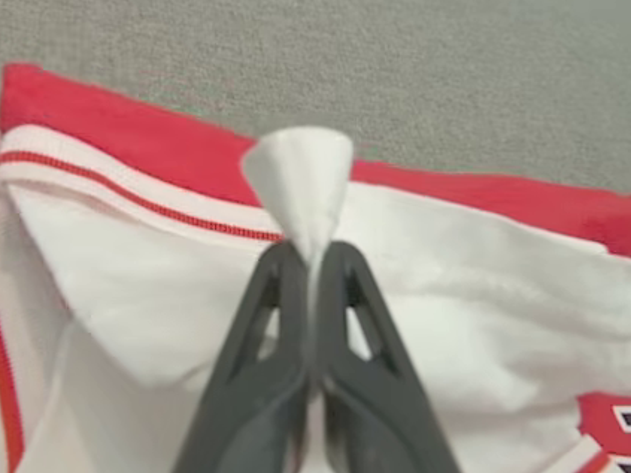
**Question:** which of the spot at (493, 97) and the spot at (194, 33) does the camera see from farther away
**Answer:** spot at (493, 97)

**Question:** For this image, determine the depth of the spot at (497, 457). Give it in centimetres. A rough figure will do.
**Answer:** 17

**Question:** I'm checking: the spot at (542, 152) further than 20 cm from the camera? Reply YES or NO.
**Answer:** YES

